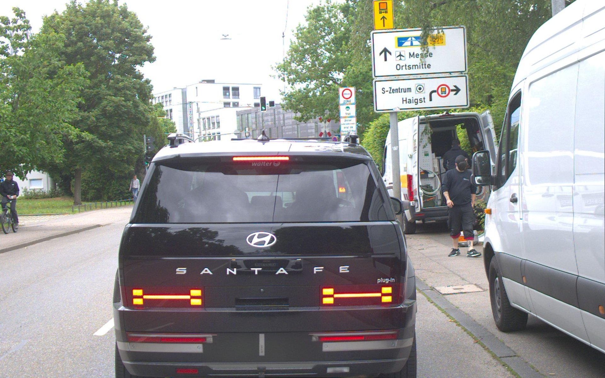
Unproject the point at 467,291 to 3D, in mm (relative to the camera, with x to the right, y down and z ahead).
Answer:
(2052, 1297, 13244)

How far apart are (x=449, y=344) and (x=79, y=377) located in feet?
10.8

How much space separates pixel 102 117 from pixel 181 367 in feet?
173

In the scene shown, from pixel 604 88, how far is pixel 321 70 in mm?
56915

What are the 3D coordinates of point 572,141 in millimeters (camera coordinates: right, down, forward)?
(1770, -280, 7025)

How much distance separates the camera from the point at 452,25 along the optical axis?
25268 mm

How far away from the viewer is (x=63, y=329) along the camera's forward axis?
10476 mm

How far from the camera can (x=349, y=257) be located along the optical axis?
5985 mm

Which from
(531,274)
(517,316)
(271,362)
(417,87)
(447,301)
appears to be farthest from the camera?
(417,87)

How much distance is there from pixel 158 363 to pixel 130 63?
54.4 metres

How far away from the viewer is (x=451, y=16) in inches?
1063

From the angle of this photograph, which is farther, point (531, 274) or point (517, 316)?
point (517, 316)

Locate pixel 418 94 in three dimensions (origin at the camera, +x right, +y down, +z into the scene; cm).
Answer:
(250, -192, 2288)

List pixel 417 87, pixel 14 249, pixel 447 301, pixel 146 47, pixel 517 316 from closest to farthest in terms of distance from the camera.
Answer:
pixel 517 316 < pixel 447 301 < pixel 417 87 < pixel 14 249 < pixel 146 47

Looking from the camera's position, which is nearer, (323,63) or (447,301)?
(447,301)

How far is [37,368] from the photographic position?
837cm

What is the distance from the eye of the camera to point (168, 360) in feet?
19.9

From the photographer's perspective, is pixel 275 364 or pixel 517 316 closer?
pixel 275 364

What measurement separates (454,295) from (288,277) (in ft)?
24.4

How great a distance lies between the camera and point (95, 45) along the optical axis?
63285 mm

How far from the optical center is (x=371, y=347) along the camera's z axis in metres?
6.07

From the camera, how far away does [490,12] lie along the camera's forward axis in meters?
22.8

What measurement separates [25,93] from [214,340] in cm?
3142
